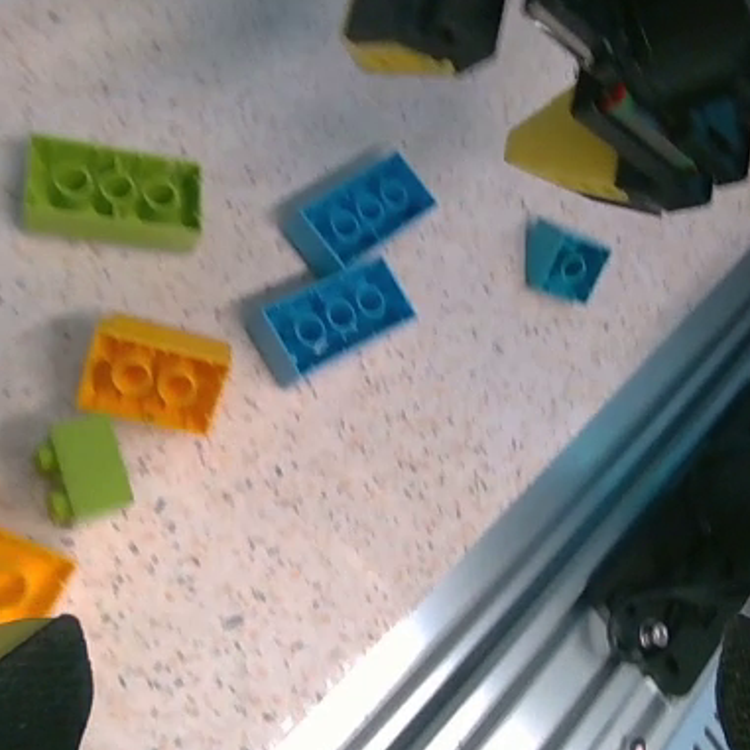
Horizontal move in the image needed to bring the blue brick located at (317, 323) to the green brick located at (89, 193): left.
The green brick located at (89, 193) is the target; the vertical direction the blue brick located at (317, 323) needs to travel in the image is up.
